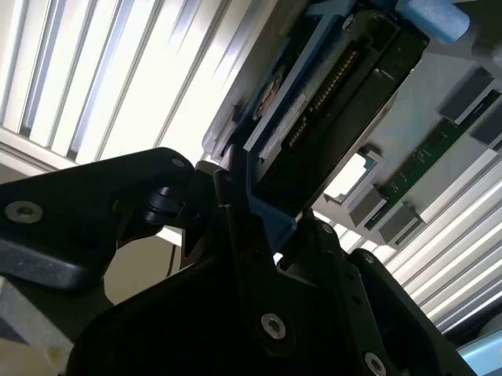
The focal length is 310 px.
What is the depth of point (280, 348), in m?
0.06
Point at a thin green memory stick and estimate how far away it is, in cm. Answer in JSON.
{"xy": [427, 153], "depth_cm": 24.4}
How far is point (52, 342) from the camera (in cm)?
5.8
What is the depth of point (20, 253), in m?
0.06
